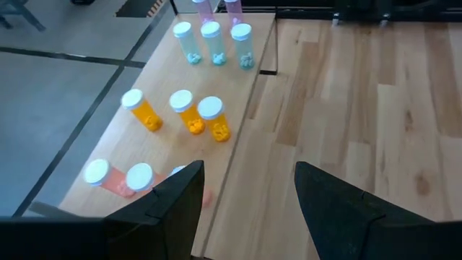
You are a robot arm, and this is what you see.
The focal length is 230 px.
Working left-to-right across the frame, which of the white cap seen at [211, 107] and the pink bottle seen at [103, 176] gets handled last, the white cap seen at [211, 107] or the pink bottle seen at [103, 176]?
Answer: the white cap
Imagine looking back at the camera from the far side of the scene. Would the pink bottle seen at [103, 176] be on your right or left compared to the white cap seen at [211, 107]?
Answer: right
